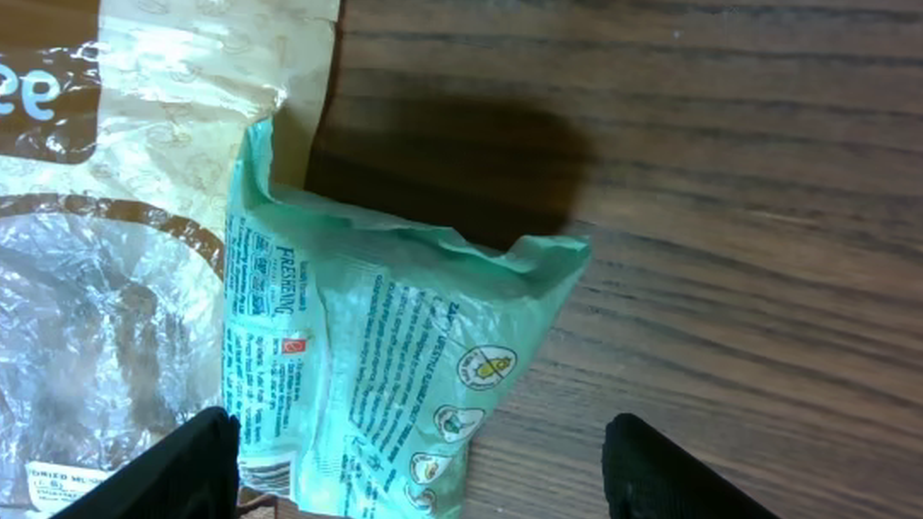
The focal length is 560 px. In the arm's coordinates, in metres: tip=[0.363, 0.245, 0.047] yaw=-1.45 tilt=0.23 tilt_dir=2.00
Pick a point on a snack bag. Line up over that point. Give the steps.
Snack bag: at (99, 48)
Where the gripper would land: (450, 379)
Error right in the picture ~ -0.076 m
Error up in the picture ~ 0.057 m
Picture right, in the arm's axes = (cos(yaw), sin(yaw)) = (cos(-1.45), sin(-1.45)) = (0.121, -0.993)
Picture up, in the arm's axes = (-sin(yaw), cos(yaw)) = (0.993, 0.121)
Move = error right * picture right + error up * picture up = -0.076 * (0.121, -0.993) + 0.057 * (0.993, 0.121) = (0.047, 0.082) m
Goal = tip + move = (0.363, 0.245) + (0.047, 0.082) = (0.410, 0.327) m
Length of the move = sqrt(0.047**2 + 0.082**2) = 0.095 m
Lined up already (within 0.02 m)? 0.095 >= 0.02, so no
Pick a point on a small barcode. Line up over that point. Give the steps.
Small barcode: at (265, 478)
Where the gripper would land: (450, 379)
Error right in the picture ~ -0.045 m
Error up in the picture ~ -0.041 m
Picture right, in the arm's axes = (cos(yaw), sin(yaw)) = (cos(-1.45), sin(-1.45)) = (0.121, -0.993)
Picture up, in the arm's axes = (-sin(yaw), cos(yaw)) = (0.993, 0.121)
Move = error right * picture right + error up * picture up = -0.045 * (0.121, -0.993) + (-0.041) * (0.993, 0.121) = (-0.046, 0.040) m
Goal = tip + move = (0.363, 0.245) + (-0.046, 0.040) = (0.317, 0.285) m
Length of the move = sqrt((-0.046)**2 + 0.040**2) = 0.061 m
Lined up already (within 0.02 m)? 0.061 >= 0.02, so no
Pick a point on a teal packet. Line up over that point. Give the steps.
Teal packet: at (391, 321)
Where the gripper would land: (450, 379)
Error right in the picture ~ -0.012 m
Error up in the picture ~ 0.012 m
Picture right, in the arm's axes = (cos(yaw), sin(yaw)) = (cos(-1.45), sin(-1.45)) = (0.121, -0.993)
Picture up, in the arm's axes = (-sin(yaw), cos(yaw)) = (0.993, 0.121)
Move = error right * picture right + error up * picture up = -0.012 * (0.121, -0.993) + 0.012 * (0.993, 0.121) = (0.010, 0.013) m
Goal = tip + move = (0.363, 0.245) + (0.010, 0.013) = (0.373, 0.258) m
Length of the move = sqrt(0.010**2 + 0.013**2) = 0.016 m
Lined up already (within 0.02 m)? 0.016 < 0.02, so yes
